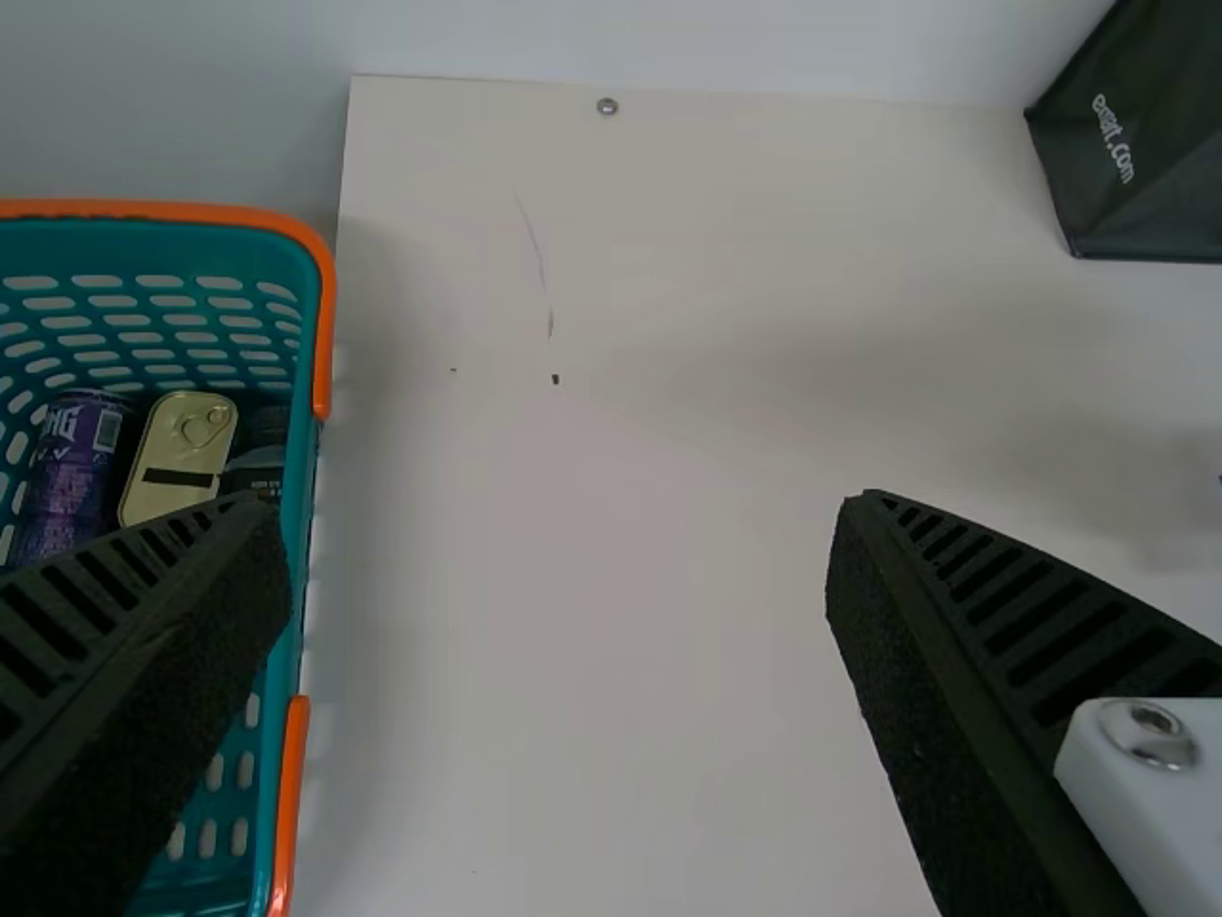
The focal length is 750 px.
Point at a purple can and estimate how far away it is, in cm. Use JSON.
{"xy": [69, 488], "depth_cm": 46.0}
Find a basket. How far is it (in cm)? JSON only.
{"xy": [142, 300], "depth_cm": 44.6}
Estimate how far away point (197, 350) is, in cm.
49.1
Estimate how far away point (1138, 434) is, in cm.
46.0
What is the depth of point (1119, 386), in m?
0.472
